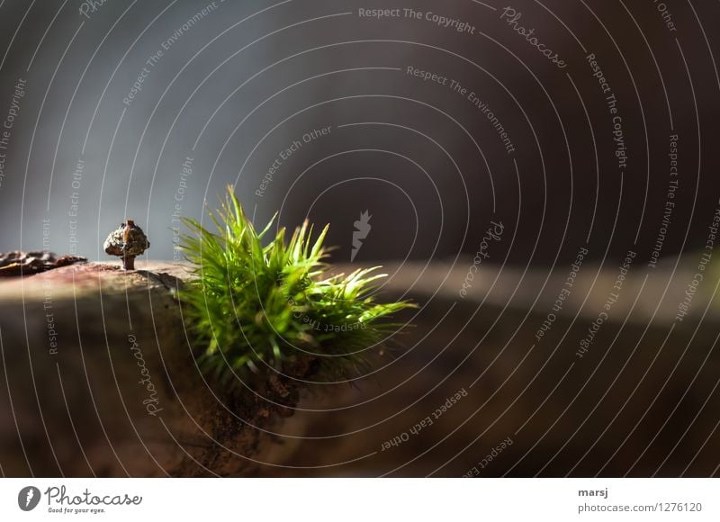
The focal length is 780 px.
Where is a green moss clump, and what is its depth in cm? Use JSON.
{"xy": [275, 300], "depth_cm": 15.5}
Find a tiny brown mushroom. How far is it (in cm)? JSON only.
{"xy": [127, 243], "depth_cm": 16.5}
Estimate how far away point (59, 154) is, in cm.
18.0
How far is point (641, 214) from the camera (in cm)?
18.8
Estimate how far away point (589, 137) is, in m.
0.188
